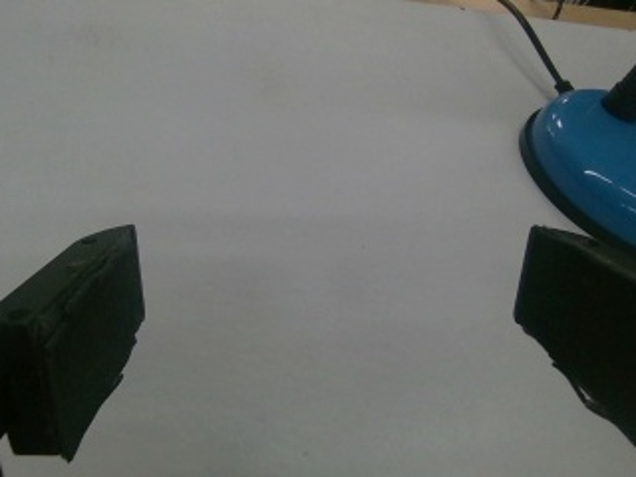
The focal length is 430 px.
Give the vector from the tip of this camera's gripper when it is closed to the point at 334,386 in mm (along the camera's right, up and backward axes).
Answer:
(5, -46, -41)

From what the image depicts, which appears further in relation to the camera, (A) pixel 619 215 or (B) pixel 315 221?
(A) pixel 619 215

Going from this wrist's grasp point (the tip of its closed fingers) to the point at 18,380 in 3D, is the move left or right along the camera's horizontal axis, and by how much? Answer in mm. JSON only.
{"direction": "left", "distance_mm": 43}

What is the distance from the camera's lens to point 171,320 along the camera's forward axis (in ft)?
0.50

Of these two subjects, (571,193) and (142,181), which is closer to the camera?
(142,181)

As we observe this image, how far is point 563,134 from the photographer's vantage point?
0.26 metres

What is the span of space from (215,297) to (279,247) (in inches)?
1.46

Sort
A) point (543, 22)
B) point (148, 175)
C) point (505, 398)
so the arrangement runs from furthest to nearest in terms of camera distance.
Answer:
point (543, 22) → point (148, 175) → point (505, 398)

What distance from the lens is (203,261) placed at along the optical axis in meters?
0.17

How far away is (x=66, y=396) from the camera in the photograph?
6.1 centimetres

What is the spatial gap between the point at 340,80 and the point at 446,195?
107mm

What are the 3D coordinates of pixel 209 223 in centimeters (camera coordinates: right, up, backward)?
(-4.7, 0.7, -18.4)

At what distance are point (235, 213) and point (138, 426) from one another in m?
0.10

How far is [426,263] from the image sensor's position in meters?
0.20

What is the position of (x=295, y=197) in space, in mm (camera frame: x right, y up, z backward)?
(-11, 20, -207)

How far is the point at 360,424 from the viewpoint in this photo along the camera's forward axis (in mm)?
149

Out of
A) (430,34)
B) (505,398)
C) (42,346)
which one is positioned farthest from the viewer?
(430,34)

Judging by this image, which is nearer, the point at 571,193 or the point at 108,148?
the point at 108,148

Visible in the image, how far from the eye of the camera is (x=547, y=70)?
1.114 ft

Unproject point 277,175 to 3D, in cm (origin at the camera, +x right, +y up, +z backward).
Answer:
(-2.1, 3.1, -21.3)

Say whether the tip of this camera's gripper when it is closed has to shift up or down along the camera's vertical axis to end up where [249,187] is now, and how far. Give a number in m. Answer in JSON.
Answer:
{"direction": "up", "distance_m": 0.031}

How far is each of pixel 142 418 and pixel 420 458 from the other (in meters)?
0.09

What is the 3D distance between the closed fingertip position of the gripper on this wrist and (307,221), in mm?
88

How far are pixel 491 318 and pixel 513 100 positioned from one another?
198 mm

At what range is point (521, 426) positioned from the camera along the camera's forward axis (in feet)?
0.54

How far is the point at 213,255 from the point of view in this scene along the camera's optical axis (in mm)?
175
